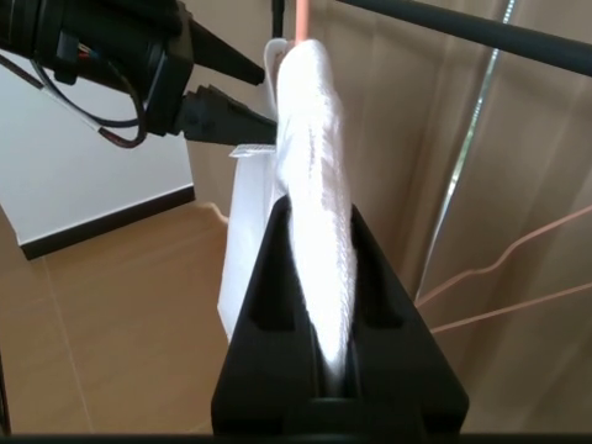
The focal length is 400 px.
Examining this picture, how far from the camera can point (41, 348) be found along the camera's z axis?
1.467 metres

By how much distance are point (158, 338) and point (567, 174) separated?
1.407 meters

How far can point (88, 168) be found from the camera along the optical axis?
1.816 meters

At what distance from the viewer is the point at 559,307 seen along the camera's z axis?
27.48 inches

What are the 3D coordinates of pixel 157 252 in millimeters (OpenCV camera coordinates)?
(-663, 145, 1879)

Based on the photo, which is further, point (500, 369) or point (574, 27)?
point (500, 369)

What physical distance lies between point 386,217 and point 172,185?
144.9 centimetres

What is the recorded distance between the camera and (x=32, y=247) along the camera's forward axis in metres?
1.824

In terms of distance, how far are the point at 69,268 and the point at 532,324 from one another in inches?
71.25

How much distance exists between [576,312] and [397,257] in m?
0.364

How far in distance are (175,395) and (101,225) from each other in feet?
3.413

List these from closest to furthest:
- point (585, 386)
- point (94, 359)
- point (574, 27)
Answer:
1. point (574, 27)
2. point (585, 386)
3. point (94, 359)

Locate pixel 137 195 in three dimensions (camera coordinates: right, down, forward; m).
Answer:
(-0.809, -0.135, 2.005)

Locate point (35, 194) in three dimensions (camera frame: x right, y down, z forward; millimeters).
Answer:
(-1177, -125, 1748)

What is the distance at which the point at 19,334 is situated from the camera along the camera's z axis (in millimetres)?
1513

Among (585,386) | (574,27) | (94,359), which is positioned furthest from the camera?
(94,359)

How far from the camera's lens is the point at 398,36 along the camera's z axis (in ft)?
2.192

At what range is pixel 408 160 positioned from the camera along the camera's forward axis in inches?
30.72

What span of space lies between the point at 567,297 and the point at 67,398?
4.815ft

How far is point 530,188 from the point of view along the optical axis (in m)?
0.635

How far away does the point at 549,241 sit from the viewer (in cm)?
66.0

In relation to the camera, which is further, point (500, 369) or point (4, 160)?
point (4, 160)

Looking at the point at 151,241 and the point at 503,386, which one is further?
the point at 151,241
